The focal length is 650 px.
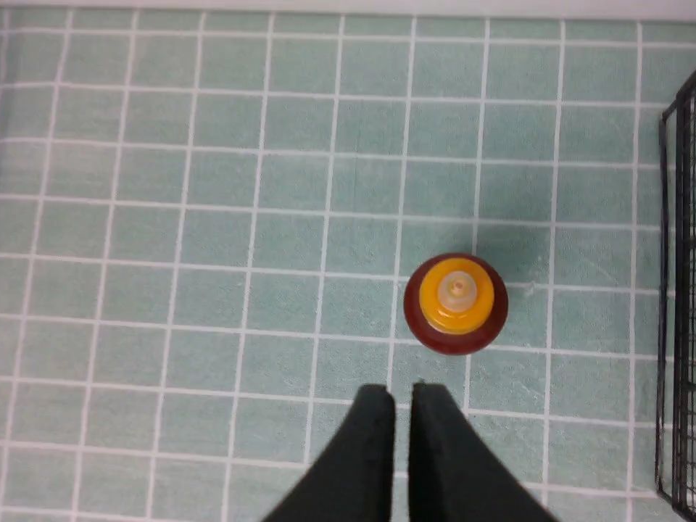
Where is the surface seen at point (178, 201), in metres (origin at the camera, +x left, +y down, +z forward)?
(0.112, -0.040, 0.443)

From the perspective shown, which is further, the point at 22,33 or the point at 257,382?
the point at 22,33

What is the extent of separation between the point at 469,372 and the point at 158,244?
218mm

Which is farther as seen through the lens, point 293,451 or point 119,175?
point 119,175

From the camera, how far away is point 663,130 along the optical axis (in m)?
0.392

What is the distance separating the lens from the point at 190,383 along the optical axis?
0.422m

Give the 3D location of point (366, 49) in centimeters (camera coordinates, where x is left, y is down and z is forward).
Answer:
(-1.2, -14.0, 43.7)

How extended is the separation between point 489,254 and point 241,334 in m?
0.164

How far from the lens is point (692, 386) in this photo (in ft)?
1.095

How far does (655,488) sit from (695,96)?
0.230m

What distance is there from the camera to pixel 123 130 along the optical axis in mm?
459

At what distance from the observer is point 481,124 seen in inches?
16.34

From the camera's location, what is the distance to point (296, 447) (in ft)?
1.323

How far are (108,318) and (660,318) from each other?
1.131 feet

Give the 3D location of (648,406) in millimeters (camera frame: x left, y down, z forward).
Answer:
(-175, 85, 371)

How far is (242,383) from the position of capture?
416 mm

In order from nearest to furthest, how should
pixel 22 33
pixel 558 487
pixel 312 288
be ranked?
pixel 558 487
pixel 312 288
pixel 22 33

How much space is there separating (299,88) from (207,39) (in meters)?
0.076

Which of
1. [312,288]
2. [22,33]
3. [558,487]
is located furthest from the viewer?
[22,33]

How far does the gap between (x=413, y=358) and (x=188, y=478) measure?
0.158 metres

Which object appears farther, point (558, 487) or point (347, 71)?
point (347, 71)

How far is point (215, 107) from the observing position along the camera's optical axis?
0.450 metres

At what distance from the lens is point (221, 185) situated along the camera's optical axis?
0.440 m
